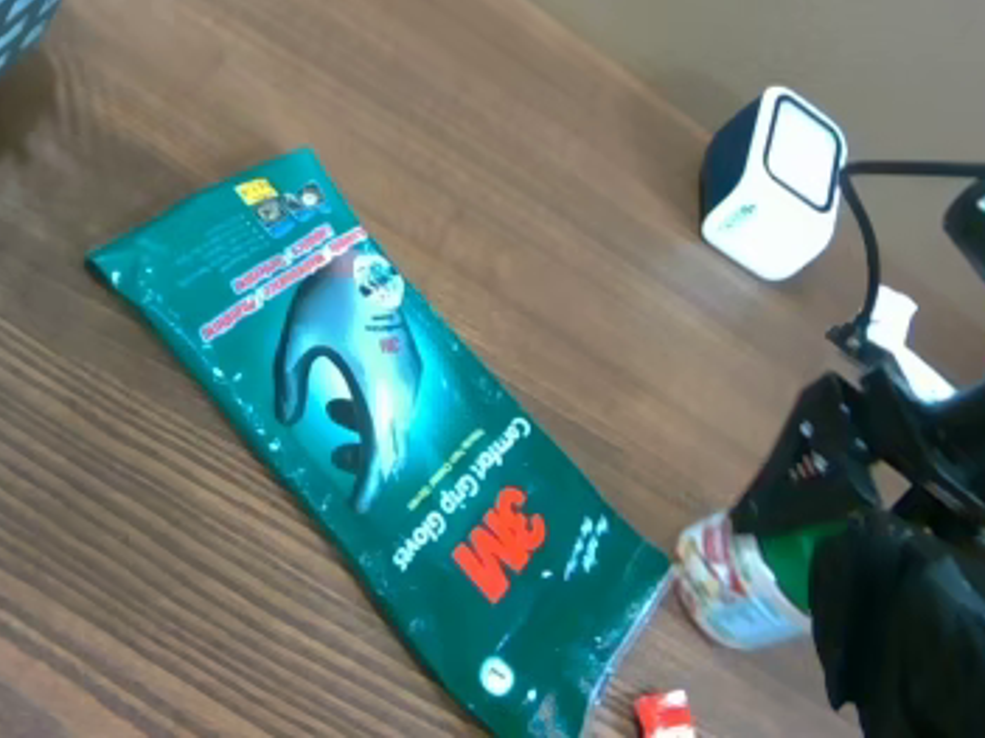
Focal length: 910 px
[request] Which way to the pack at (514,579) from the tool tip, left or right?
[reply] right
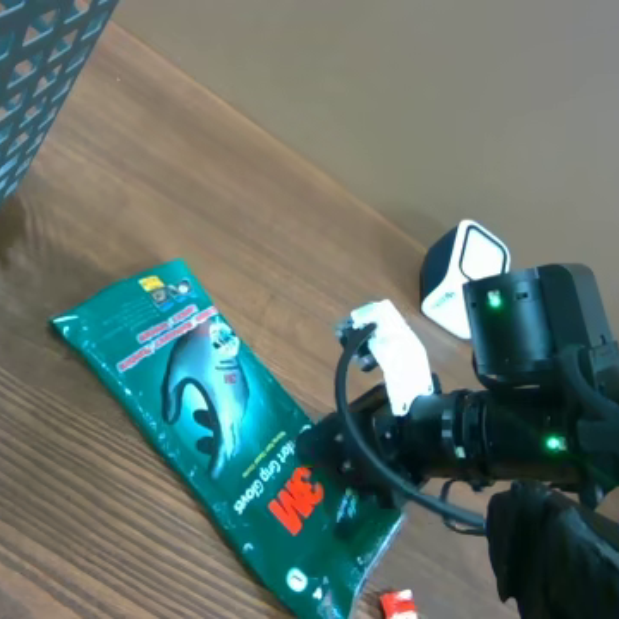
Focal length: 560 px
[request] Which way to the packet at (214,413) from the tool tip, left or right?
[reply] left
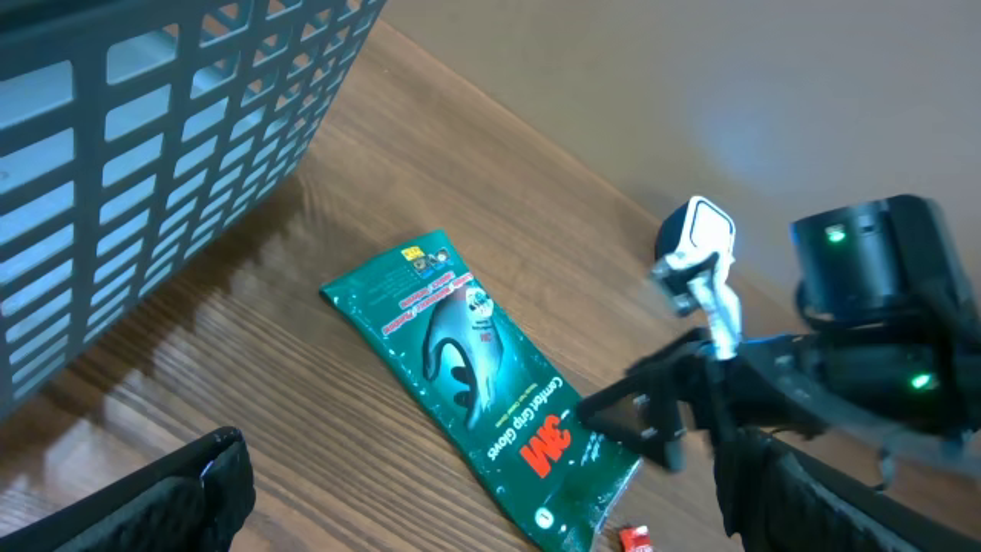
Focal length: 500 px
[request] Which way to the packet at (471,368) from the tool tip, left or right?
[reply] left
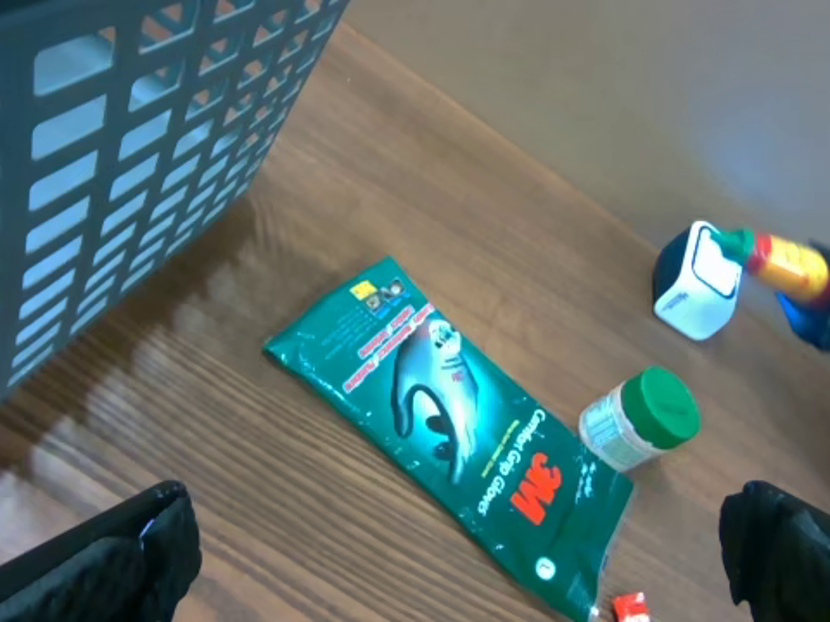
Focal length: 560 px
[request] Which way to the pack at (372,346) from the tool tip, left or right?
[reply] left
